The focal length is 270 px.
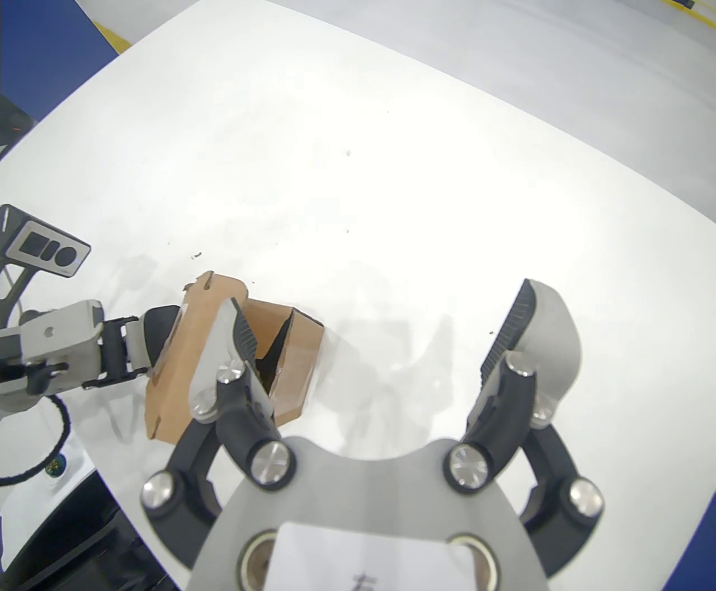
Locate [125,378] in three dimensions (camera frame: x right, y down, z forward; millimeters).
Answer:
(-188, 75, 199)

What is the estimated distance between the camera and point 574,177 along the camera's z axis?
28.7cm

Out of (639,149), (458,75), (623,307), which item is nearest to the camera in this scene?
(623,307)

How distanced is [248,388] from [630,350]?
31.0 cm

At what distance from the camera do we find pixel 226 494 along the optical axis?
0.706 ft

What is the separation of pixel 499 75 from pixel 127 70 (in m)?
1.481

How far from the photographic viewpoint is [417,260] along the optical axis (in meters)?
0.271

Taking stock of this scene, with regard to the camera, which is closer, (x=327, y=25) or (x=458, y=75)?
(x=327, y=25)

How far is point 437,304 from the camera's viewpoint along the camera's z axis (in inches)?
10.05

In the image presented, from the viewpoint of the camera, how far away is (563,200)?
279 mm

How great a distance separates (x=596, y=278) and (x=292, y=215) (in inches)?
12.35

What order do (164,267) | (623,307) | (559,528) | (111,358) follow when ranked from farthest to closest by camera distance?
(164,267) > (623,307) > (111,358) > (559,528)

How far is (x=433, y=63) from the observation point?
1305mm

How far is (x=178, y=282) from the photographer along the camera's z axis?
0.284 metres

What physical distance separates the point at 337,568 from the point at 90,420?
0.346m

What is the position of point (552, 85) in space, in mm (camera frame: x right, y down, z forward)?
(883, -922, 1192)

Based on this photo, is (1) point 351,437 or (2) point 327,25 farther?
(2) point 327,25

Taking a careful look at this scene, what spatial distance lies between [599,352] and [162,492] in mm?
309

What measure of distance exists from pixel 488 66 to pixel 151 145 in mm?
1551

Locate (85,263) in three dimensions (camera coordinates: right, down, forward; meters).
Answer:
(-0.338, -0.024, 0.303)

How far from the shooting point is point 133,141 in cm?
36.3

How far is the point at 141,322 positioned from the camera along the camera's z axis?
21.6 cm

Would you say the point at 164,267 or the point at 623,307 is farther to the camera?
the point at 164,267
